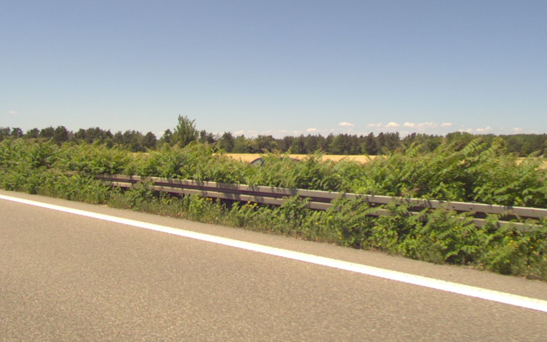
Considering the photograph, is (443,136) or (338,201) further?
(338,201)

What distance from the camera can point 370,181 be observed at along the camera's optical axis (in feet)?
24.4

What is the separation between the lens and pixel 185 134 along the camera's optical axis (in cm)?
4716

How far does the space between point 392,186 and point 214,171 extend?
356 centimetres

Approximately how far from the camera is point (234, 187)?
28.8ft

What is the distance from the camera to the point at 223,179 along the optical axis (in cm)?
975

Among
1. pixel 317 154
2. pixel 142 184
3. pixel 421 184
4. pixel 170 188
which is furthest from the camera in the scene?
pixel 142 184

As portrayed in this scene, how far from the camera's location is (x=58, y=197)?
1256 cm

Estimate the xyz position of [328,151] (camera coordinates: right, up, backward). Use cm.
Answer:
(95, 32, -787)

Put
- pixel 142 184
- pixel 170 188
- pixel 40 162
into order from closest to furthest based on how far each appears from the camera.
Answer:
1. pixel 170 188
2. pixel 142 184
3. pixel 40 162

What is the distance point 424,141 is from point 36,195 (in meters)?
11.3

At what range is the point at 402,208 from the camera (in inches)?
245

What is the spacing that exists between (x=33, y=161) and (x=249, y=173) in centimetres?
931

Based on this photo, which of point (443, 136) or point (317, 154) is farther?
point (317, 154)

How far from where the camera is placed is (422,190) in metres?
6.34

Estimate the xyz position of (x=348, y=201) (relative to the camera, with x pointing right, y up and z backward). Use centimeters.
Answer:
(113, -44, -697)

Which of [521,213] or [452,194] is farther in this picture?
[452,194]

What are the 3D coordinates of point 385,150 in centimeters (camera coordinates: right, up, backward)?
(216, 39, -883)

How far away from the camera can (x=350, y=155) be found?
7837 millimetres

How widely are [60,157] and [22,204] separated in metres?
3.92

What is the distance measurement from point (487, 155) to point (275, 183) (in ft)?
11.6

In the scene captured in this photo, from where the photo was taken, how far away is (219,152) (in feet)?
40.1

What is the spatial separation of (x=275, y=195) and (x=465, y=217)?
341cm
